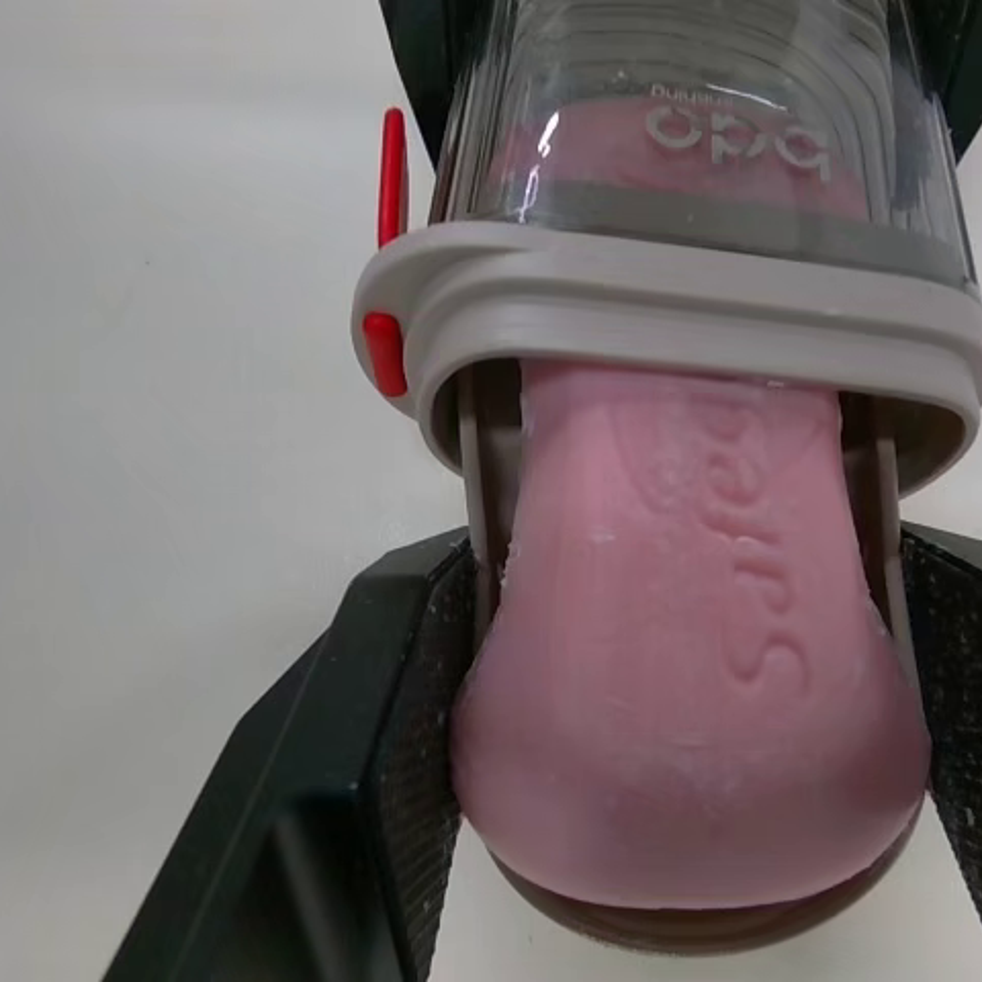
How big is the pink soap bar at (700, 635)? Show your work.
Real size ≈ 5.0 cm
Endpoints: (675, 907), (725, 381)
Size in pixels = √((725 − 675)² + (907 − 381)²) = 528 px
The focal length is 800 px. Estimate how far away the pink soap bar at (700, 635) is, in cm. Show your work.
Distance from the camera = focal length × real size / size in pixels = 800 × 5.0 / 528 = 7.6 cm
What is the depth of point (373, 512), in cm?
13.9
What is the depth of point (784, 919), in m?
0.08
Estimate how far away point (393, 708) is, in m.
0.07
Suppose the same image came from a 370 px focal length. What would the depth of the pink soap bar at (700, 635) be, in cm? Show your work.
Distance from the camera = focal length × real size / size in pixels = 370 × 5.0 / 528 = 3.5 cm
